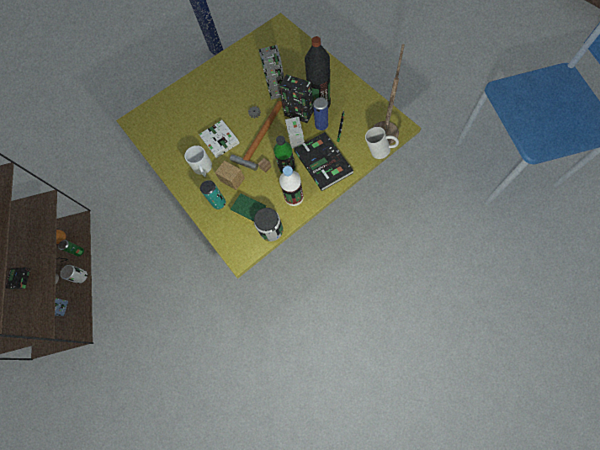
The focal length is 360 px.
At what distance from the camera does the box at (294, 131) appear?
1.31 metres

How far are the can at (213, 194) and the box at (294, 131) from each other?
0.38 metres

please estimate depth for the mug at (196, 156)
1.39 metres

Where along the depth axis is the can at (213, 194), counting from the camera?
1.22 metres

If I'm looking through this camera, how far away is the sponge at (246, 208)?
1.27 metres

